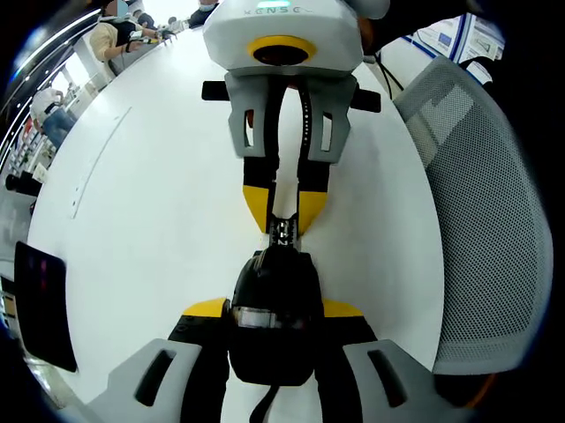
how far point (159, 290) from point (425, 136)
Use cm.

My estimate is 43 cm.

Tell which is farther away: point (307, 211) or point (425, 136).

Farther: point (425, 136)

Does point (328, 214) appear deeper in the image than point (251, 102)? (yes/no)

yes

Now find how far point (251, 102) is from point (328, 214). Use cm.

Approximately 13 cm.

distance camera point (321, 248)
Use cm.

About 17 cm.

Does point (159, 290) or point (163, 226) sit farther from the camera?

I think point (163, 226).

